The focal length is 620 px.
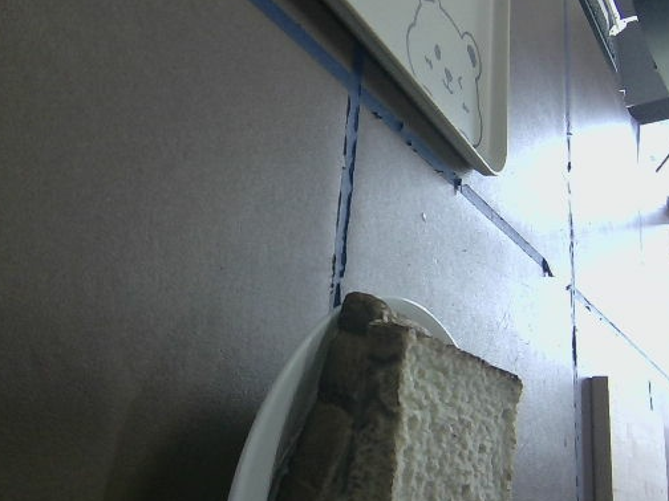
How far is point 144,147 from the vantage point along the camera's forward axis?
19.7 centimetres

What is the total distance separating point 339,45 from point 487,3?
245mm

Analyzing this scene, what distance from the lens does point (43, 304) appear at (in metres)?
0.16

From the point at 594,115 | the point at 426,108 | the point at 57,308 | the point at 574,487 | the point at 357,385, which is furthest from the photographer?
the point at 594,115

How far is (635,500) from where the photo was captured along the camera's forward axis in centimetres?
68.9

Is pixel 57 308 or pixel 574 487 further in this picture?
pixel 574 487

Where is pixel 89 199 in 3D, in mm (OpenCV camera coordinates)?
(-72, -15, 178)

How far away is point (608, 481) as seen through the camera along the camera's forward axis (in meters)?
0.61

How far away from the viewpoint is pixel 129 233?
18.8 centimetres

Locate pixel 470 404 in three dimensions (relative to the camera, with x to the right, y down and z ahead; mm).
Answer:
(50, 56, 226)

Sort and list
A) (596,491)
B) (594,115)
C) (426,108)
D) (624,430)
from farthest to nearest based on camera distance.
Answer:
(594,115) → (624,430) → (596,491) → (426,108)

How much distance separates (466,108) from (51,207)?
32.5cm

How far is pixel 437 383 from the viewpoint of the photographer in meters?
0.21

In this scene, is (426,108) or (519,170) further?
(519,170)

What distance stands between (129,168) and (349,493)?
120 mm

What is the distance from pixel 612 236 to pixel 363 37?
61.6 cm

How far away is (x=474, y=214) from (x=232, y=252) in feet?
0.80

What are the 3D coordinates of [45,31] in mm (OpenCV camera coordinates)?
(-82, -63, 174)

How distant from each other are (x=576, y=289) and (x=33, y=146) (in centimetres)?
57.5

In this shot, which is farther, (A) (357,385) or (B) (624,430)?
(B) (624,430)

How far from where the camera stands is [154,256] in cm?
19.5

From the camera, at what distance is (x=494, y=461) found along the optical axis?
238 millimetres

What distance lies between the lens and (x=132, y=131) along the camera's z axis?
0.19 metres
